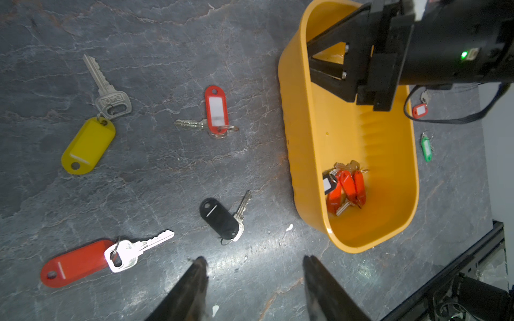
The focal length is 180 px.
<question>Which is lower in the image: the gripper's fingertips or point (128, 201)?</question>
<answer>the gripper's fingertips</answer>
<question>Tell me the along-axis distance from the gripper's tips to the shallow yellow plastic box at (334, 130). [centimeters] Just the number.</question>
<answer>18.8</answer>
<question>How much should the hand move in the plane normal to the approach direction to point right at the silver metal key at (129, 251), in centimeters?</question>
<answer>11.1 left, 4.9 down</answer>
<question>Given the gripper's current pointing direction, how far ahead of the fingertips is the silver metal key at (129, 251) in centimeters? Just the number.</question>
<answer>4.6</answer>
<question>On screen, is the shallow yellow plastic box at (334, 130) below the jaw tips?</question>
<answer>no</answer>
